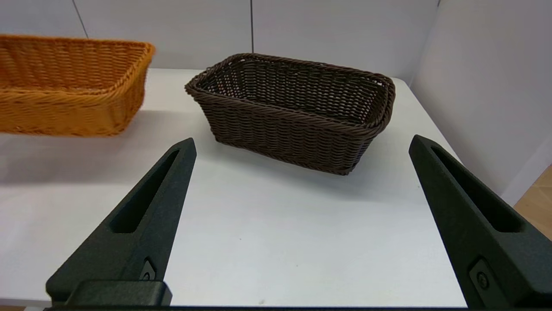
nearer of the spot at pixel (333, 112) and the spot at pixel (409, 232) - The spot at pixel (409, 232)
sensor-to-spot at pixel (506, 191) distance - 38.9 centimetres
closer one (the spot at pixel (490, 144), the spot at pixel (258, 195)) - The spot at pixel (258, 195)
